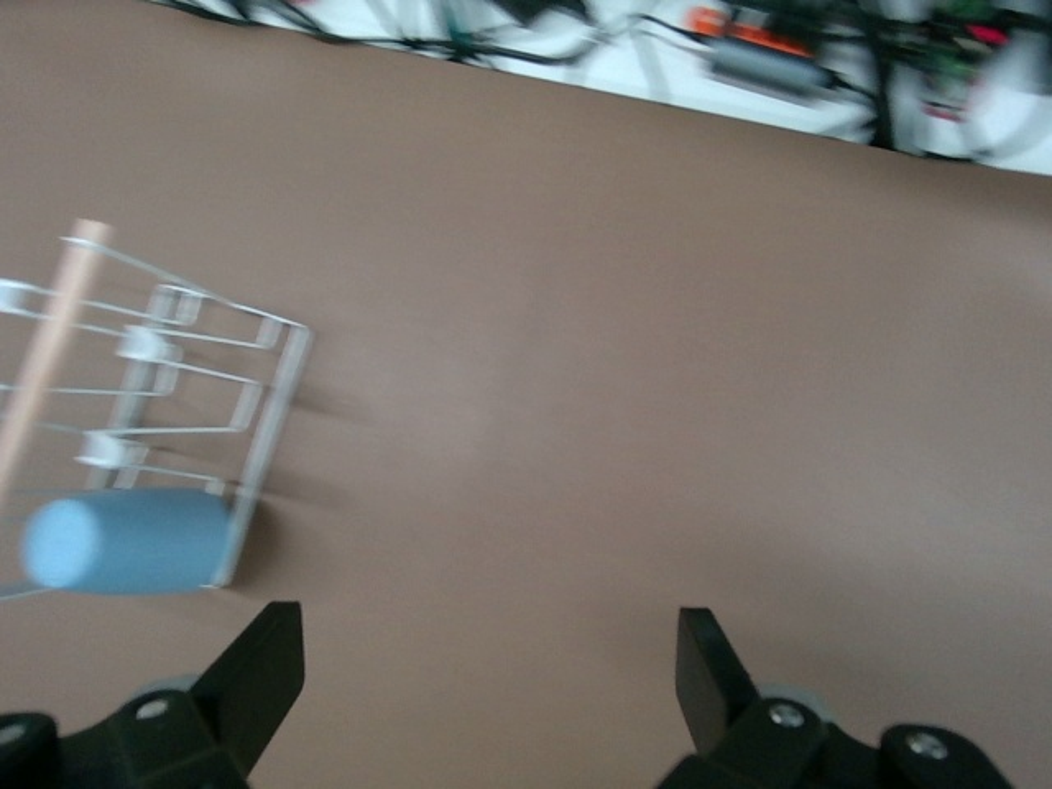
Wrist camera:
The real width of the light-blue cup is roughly 7 cm.
